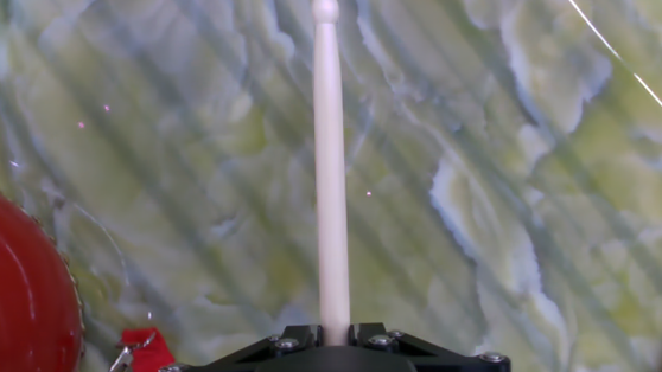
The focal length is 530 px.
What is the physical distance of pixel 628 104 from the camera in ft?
1.02

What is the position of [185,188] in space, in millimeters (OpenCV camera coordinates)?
(-84, 2, 311)

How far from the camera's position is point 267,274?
1.021 ft

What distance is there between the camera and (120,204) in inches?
12.25

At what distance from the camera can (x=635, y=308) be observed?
0.31 metres

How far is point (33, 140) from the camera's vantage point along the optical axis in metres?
0.31

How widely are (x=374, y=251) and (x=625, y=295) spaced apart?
0.491 ft

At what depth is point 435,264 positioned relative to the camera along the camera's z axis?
312 mm

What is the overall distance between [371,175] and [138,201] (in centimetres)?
13.6

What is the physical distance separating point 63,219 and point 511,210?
259 mm

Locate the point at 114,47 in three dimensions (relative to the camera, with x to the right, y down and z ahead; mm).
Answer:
(-124, -79, 312)

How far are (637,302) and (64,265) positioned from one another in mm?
323

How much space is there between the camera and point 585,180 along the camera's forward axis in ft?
1.02

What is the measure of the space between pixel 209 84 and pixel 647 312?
28.8 cm

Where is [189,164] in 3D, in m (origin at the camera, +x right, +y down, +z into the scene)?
(-0.082, -0.013, 0.311)

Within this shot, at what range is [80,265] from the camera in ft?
1.02

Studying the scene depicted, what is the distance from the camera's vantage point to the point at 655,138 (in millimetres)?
311

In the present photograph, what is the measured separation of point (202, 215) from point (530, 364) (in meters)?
0.21
